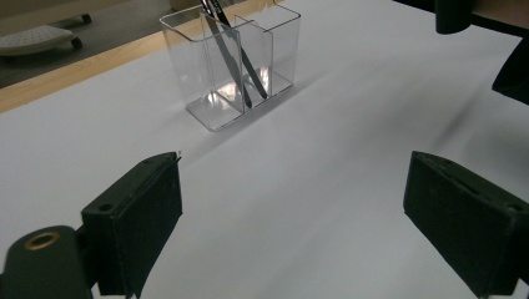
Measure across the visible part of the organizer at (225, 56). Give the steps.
Actual size ≈ 13.1 cm
Edge pixels: (178, 76), (297, 43)
Size in the image = √((297 - 178)² + (76 - 43)²) = 123 px
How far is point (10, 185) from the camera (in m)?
0.243
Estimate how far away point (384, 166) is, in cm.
25.7
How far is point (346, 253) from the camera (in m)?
0.202
